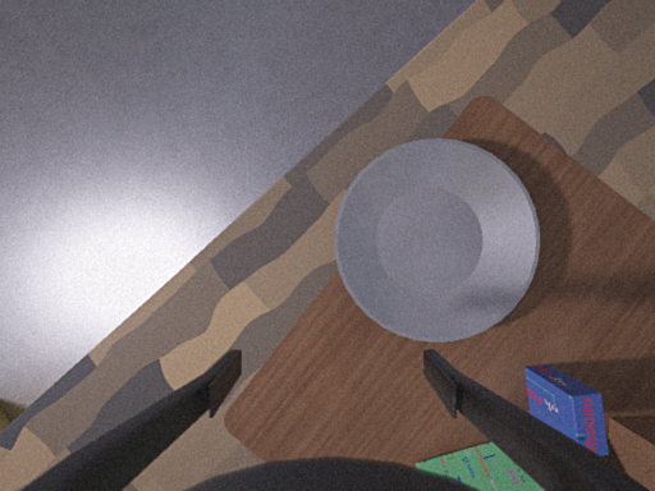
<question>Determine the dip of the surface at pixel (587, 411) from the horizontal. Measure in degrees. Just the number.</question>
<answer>0</answer>
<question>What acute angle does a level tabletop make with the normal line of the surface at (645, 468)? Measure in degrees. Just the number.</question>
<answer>0</answer>
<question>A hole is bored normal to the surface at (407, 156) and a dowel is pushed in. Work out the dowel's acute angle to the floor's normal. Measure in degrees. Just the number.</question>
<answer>32</answer>
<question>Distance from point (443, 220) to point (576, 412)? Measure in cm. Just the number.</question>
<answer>15.6</answer>
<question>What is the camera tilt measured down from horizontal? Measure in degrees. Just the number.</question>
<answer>88</answer>
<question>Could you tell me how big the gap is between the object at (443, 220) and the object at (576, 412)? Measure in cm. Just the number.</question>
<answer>5.3</answer>
